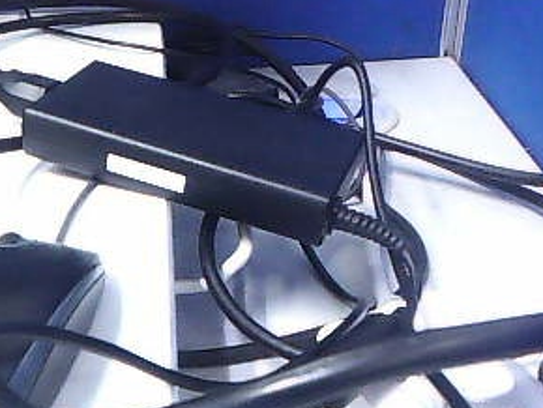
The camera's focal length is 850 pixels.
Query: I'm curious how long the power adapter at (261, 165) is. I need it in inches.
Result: It comes to about 5.1 in.
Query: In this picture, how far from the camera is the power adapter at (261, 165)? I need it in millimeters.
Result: About 321 mm.
